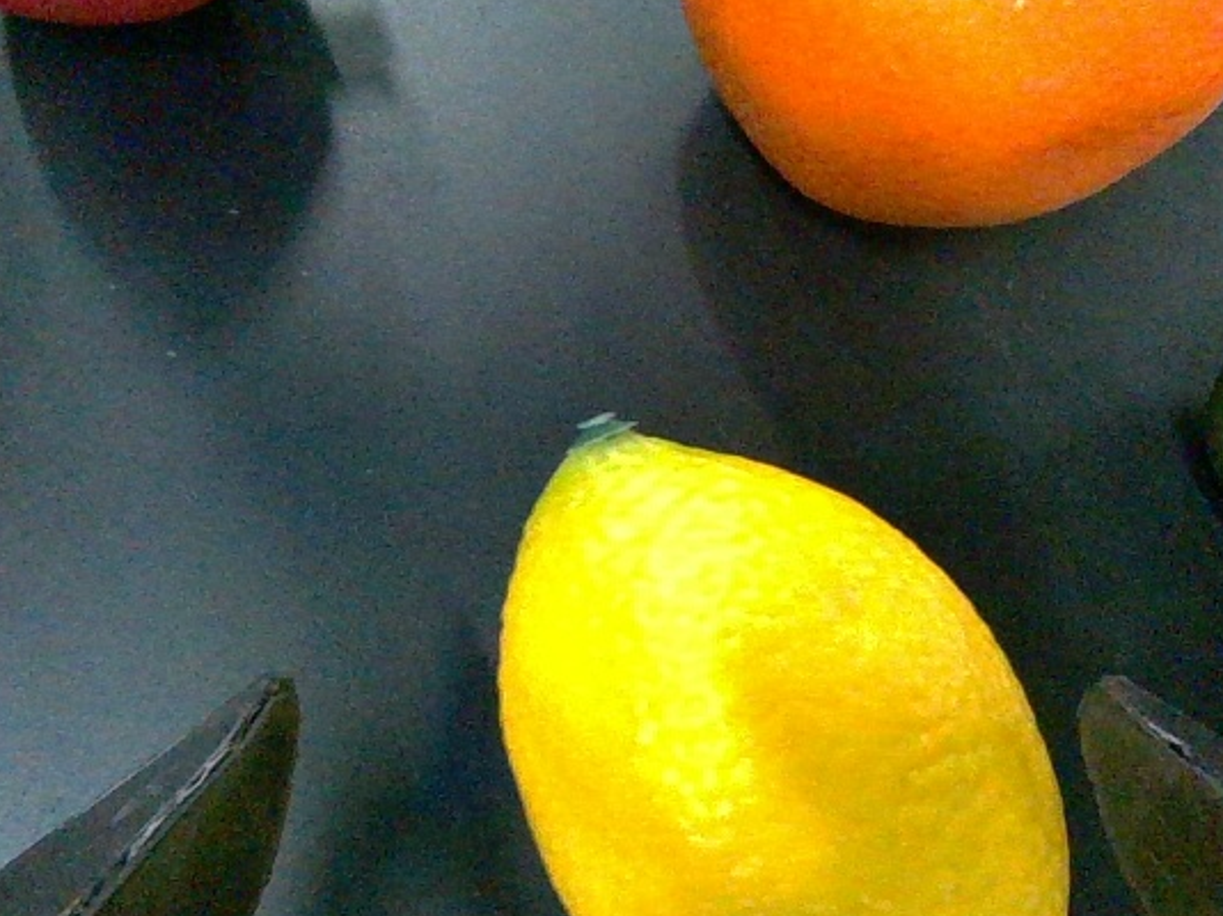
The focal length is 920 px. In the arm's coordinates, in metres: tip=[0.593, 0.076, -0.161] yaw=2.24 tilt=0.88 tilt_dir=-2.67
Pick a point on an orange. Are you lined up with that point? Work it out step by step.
Orange: at (974, 58)
Where the gripper would land if lowered straight down: (679, 708)
Error right in the picture ≈ 0.036 m
Error up in the picture ≈ 0.084 m
Picture right, in the arm's axes = (cos(yaw), sin(yaw)) = (cos(2.24), sin(2.24)) = (-0.620, 0.784)
Picture up, in the arm's axes = (-sin(yaw), cos(yaw)) = (-0.784, -0.620)
Move = error right * picture right + error up * picture up = 0.036 * (-0.620, 0.784) + 0.084 * (-0.784, -0.620) = (-0.088, -0.024) m
Target = tip + move = (0.593, 0.076) + (-0.088, -0.024) = (0.505, 0.052) m
Distance to move = sqrt((-0.088)^2 + (-0.024)^2) = 0.091 m
Lined up (within 0.02 m)? 0.091 >= 0.02, so no
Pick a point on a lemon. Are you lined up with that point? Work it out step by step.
Lemon: at (777, 745)
Where the gripper would land if lowered straight down: (679, 708)
Error right in the picture ≈ 0.005 m
Error up in the picture ≈ -0.004 m
Picture right, in the arm's axes = (cos(yaw), sin(yaw)) = (cos(2.24), sin(2.24)) = (-0.620, 0.784)
Picture up, in the arm's axes = (-sin(yaw), cos(yaw)) = (-0.784, -0.620)
Move = error right * picture right + error up * picture up = 0.005 * (-0.620, 0.784) + (-0.004) * (-0.784, -0.620) = (0.000, 0.006) m
Target = tip + move = (0.593, 0.076) + (0.000, 0.006) = (0.593, 0.082) m
Distance to move = sqrt(0.000^2 + 0.006^2) = 0.006 m
Lined up (within 0.02 m)? 0.006 < 0.02, so yes
